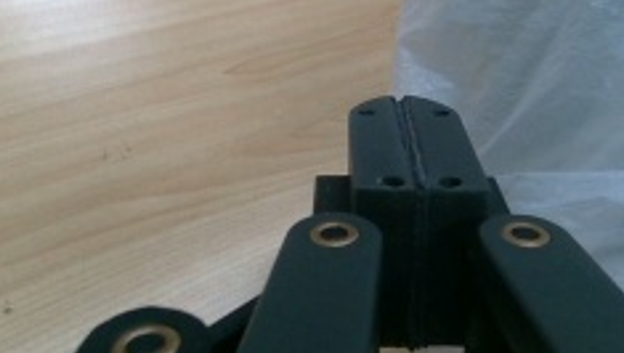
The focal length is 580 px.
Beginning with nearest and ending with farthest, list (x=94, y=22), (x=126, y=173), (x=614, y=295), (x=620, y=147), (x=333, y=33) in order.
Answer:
(x=614, y=295) < (x=620, y=147) < (x=126, y=173) < (x=94, y=22) < (x=333, y=33)

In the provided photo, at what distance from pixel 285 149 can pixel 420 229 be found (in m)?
0.217

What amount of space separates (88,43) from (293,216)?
148mm

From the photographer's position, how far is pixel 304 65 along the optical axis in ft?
1.129

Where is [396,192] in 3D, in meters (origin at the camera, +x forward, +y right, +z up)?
(0.086, 0.013, -0.002)

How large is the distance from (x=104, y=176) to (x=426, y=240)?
8.34 inches

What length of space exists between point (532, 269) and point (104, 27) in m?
0.308

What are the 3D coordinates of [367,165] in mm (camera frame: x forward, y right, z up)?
(93, 9, 2)

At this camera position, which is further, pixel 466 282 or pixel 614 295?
pixel 466 282

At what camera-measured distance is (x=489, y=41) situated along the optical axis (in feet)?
0.520

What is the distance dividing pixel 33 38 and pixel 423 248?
286 mm

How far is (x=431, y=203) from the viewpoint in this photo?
0.086 m

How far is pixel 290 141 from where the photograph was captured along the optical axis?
30.5cm

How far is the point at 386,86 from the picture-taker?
349mm

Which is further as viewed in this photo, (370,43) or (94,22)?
(370,43)

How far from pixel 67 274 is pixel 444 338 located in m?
0.187

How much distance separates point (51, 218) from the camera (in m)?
0.250

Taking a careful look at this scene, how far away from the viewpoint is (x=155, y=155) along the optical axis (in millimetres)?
281

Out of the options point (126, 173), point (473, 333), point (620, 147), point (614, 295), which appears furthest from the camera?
point (126, 173)

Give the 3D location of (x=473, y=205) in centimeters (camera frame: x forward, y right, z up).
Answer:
(8.5, 2.5, -0.4)

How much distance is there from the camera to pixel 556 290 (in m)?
0.064

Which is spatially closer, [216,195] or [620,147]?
[620,147]

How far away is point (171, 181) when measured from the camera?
274 mm
